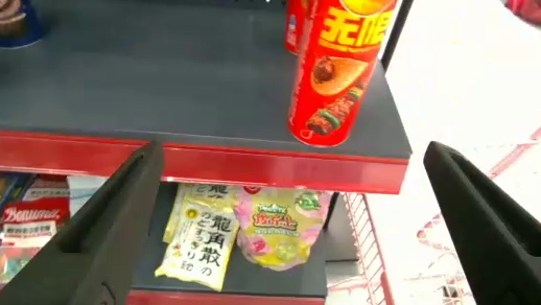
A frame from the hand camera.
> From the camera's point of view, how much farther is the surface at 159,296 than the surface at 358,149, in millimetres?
303
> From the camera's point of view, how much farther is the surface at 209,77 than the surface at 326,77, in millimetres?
122
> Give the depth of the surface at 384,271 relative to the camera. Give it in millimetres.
476
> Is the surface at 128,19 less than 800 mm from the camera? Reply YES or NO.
YES
